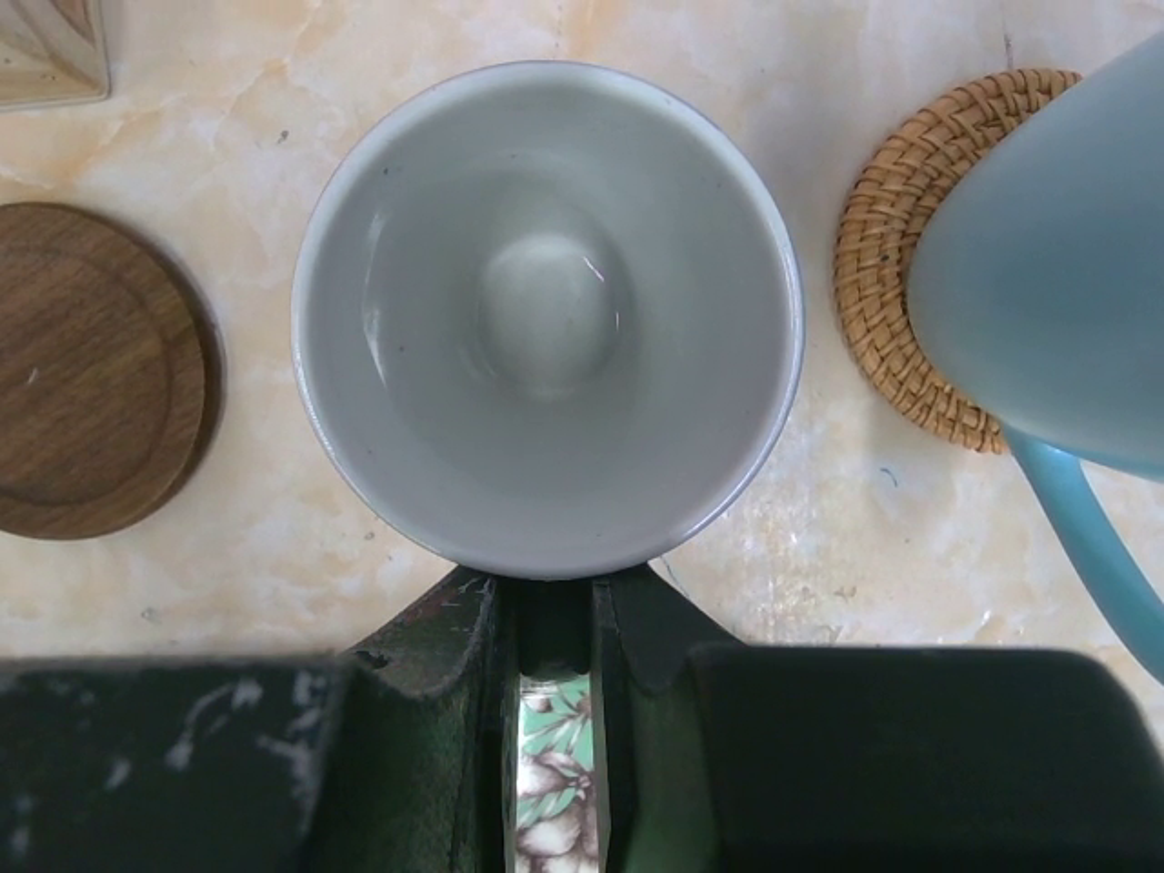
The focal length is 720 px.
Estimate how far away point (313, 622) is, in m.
0.201
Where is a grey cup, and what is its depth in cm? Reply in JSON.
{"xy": [546, 310], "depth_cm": 13.6}
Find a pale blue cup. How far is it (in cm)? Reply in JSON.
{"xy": [1055, 275], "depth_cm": 11.8}
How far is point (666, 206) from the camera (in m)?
0.111
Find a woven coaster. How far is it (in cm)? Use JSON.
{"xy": [904, 250], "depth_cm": 18.5}
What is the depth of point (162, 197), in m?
0.189
